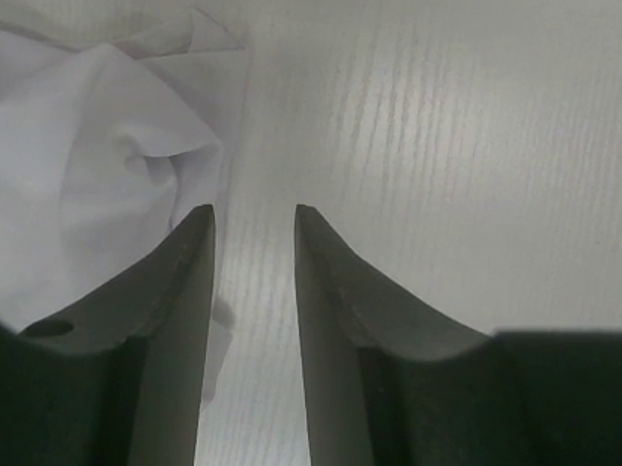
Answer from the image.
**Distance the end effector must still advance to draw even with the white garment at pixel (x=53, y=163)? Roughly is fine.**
3in

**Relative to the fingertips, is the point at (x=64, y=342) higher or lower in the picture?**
lower

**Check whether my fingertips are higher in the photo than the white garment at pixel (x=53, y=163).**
no

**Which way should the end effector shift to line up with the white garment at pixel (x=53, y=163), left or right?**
left

